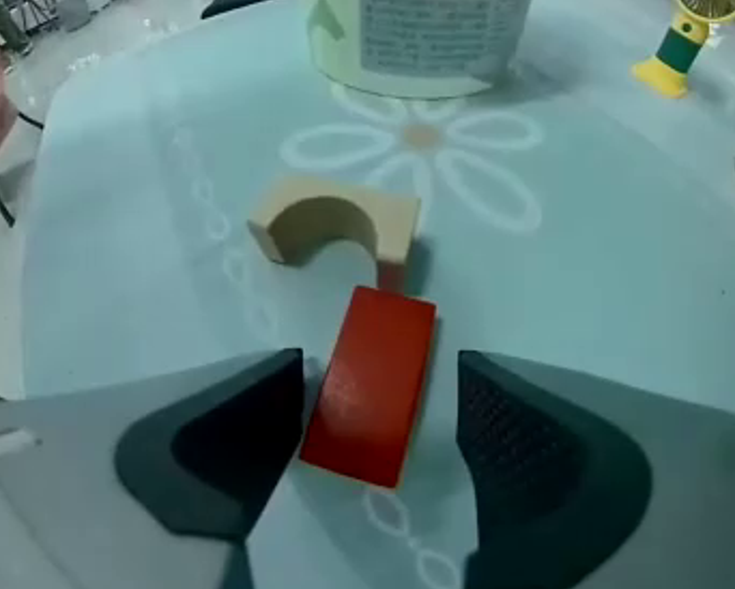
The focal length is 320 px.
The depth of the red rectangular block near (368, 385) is 10.8 centimeters.
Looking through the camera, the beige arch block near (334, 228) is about 13.6 centimeters away.
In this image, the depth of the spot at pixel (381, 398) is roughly 10.6 centimeters.
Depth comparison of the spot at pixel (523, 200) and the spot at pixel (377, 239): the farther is the spot at pixel (523, 200).
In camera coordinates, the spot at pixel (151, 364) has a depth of 12.4 centimeters.
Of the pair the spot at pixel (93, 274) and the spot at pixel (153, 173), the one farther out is the spot at pixel (153, 173).
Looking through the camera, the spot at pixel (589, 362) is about 11.9 centimeters away.
